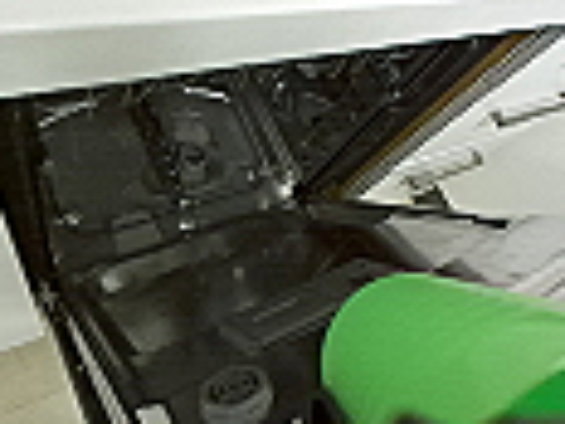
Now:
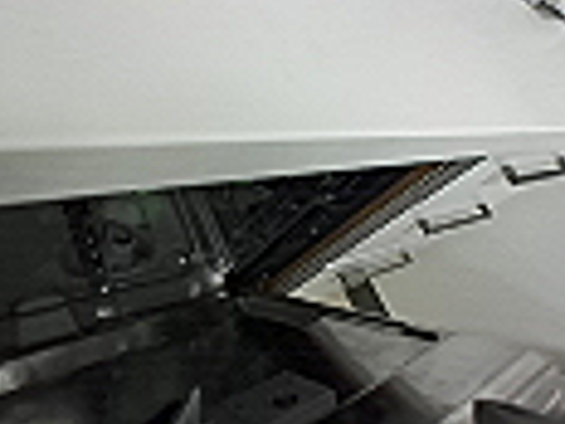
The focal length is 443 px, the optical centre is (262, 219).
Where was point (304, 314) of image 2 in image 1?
[370, 215]
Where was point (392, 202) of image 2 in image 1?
[461, 94]
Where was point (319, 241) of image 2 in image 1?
[385, 143]
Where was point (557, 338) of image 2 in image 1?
out of view
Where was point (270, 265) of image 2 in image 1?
[337, 172]
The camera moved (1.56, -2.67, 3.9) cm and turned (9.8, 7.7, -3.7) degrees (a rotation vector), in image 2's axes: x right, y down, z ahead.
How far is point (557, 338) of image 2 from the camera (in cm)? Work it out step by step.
Match in image 1: out of view, so can't triangulate
Depth ≈ 100.0 cm
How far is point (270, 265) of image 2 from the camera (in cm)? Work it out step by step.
Match in image 1: (337, 172)
Lens distortion: small
Corrected for the turn = (337, 172) rotated by (-9.8, -7.7, 3.7) degrees = (277, 251)
Disparity in y = 251 - 265 = -14 px
Pixels from centre = 251 - 219 = 32 px
Depth = (focal length × move down - pixels from centre × move ahead) / disparity = (443 × (-2.67) - 32 × 3.9) / (-14) = (-1182.81 - 124.8) / (-14) = -1307.61 / (-14) = 93.4 cm
